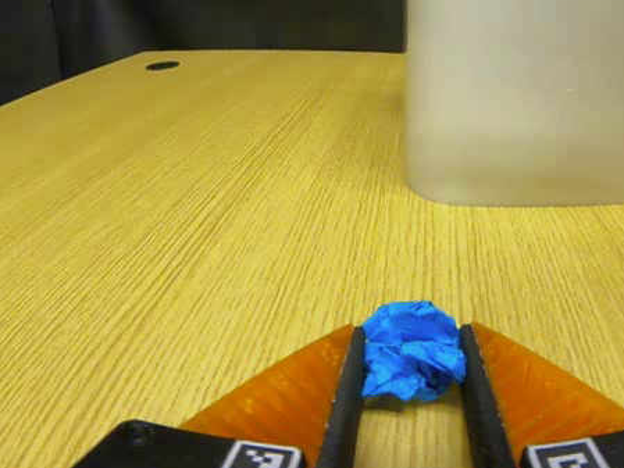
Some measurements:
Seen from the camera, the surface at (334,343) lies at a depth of 150 mm.
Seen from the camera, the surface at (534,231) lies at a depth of 233 mm.
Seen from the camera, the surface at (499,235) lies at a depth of 235 mm.
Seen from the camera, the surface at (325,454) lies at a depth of 92 mm.
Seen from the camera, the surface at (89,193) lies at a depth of 292 mm.
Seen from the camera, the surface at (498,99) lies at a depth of 215 mm.
